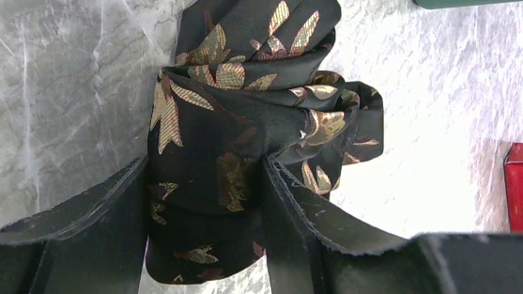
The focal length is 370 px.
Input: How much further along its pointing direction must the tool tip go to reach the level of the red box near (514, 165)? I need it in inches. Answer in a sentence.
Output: Depth-wise, along the approach, the red box near (514, 165) lies in front of the fingers by 6.0 inches.
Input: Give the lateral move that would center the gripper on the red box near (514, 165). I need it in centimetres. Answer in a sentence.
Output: The left/right displacement of the red box near (514, 165) relative to the tool tip is 34.7 centimetres right.
